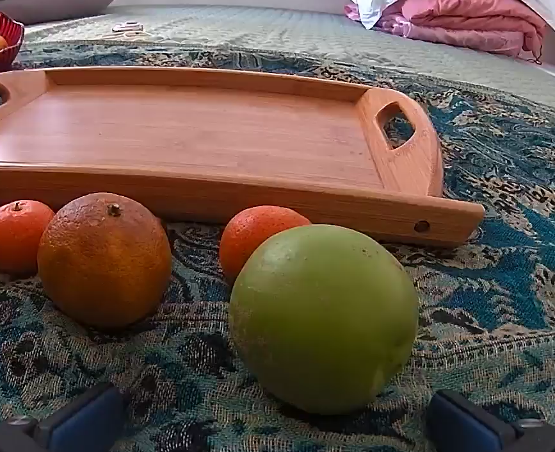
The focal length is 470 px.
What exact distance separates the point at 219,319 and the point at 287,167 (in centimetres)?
13.7

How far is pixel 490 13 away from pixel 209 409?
1445mm

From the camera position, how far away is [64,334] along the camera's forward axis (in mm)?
155

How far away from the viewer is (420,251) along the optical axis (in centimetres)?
23.1

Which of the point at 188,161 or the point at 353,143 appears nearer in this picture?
the point at 188,161

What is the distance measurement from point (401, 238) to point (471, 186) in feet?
0.366

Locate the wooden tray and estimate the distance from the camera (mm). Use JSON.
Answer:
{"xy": [176, 185], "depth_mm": 221}

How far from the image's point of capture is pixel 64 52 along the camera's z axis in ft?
2.131

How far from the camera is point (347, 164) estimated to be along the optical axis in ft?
0.979

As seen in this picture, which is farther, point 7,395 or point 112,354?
point 112,354

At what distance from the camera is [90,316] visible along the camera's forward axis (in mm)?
156

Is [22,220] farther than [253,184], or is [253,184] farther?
[253,184]

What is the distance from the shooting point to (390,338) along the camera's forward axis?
12.3 cm

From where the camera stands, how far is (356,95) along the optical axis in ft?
1.431

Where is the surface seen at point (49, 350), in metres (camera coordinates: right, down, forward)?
(-0.079, 0.041, 0.149)

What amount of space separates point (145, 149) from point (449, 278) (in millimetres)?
198

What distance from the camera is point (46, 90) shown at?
1.371 ft

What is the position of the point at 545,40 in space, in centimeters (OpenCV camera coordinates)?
(90.7, -65.8, 136.8)
